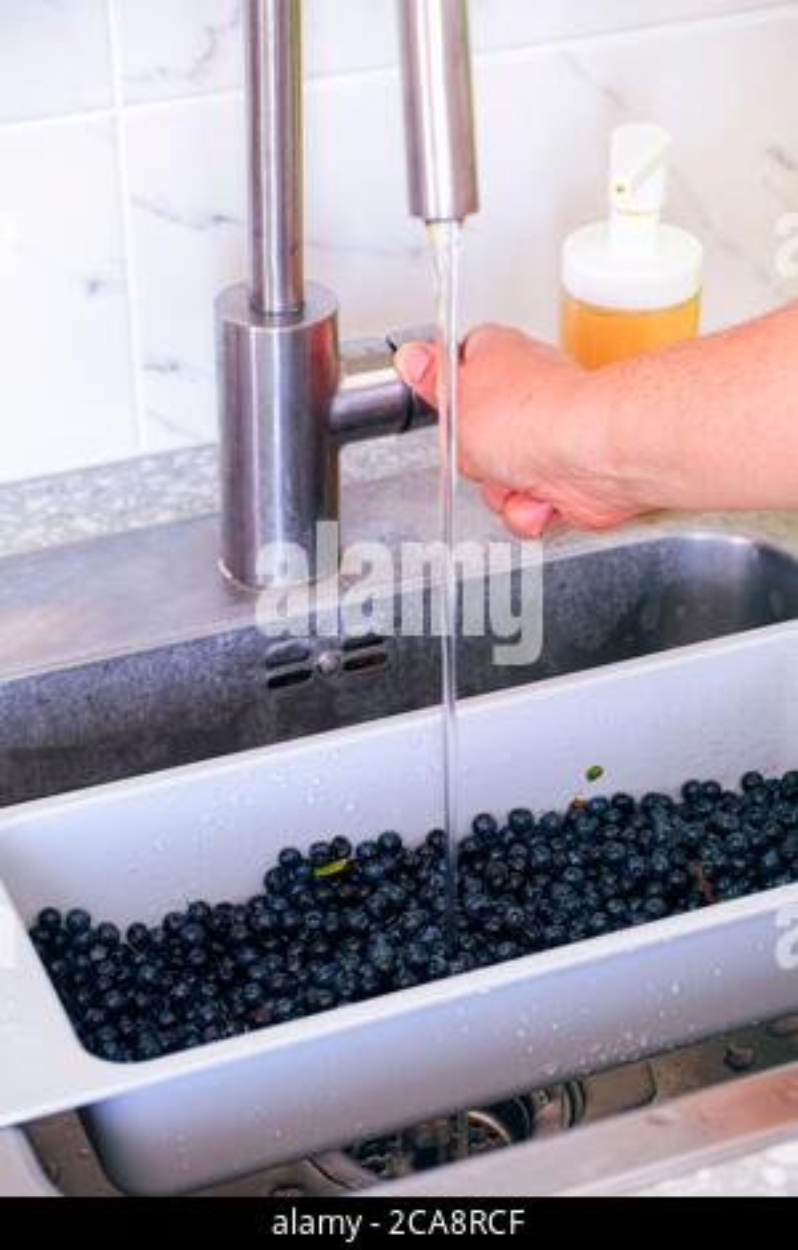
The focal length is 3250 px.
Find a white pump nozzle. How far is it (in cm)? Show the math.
Position in the image: (639, 168)
Edges: (637, 214), (642, 126)
Apparent span = √((642 − 637)² + (214 − 126)²) = 88 px
True span ≈ 4.2 cm
Depth = focal length × true span ÷ apparent span = 3250 × 4.2 ÷ 88 = 155.1 cm
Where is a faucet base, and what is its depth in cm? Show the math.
Position in the image: (277, 440)
Edges: (275, 583), (309, 285)
Apparent span = √((309 − 275)² + (583 − 285)²) = 300 px
True span ≈ 13.4 cm
Depth = focal length × true span ÷ apparent span = 3250 × 13.4 ÷ 300 = 145.2 cm
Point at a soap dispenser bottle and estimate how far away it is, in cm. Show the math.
Position in the image: (631, 261)
Edges: (615, 360), (650, 126)
Apparent span = √((650 − 615)² + (360 − 126)²) = 237 px
True span ≈ 11.3 cm
Depth = focal length × true span ÷ apparent span = 3250 × 11.3 ÷ 237 = 155.0 cm
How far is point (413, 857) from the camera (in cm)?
143.0
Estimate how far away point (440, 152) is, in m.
1.261
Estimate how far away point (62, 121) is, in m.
1.504
